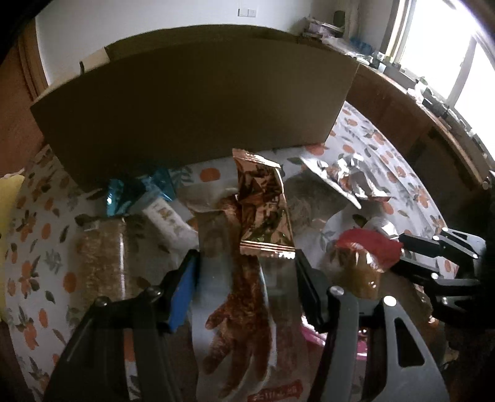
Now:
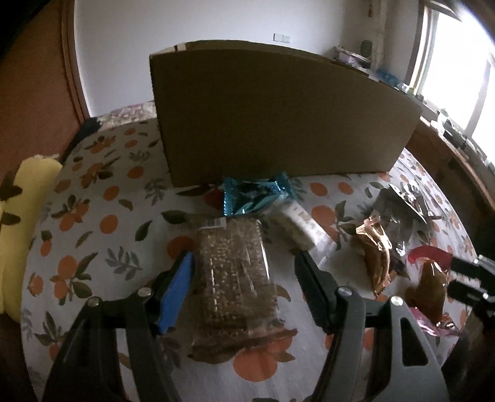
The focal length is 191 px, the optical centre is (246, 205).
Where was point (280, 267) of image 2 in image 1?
[148, 261]
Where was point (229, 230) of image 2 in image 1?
[99, 231]
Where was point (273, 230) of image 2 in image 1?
[147, 225]
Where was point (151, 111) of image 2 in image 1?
hidden
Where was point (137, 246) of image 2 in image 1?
[60, 247]
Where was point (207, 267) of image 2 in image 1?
[84, 263]
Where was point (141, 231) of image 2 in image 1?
[63, 235]
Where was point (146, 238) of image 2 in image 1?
[65, 240]
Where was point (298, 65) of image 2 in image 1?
[128, 64]
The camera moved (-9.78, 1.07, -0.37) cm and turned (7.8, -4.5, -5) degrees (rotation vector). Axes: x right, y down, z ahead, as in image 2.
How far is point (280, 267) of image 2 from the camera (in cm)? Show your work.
Match in image 1: (148, 261)
Lens distortion: too large to triangulate
Depth ~ 13.6 cm
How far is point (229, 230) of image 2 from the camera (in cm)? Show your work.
Match in image 1: (99, 231)
Lens distortion: too large to triangulate
Depth ~ 12.7 cm
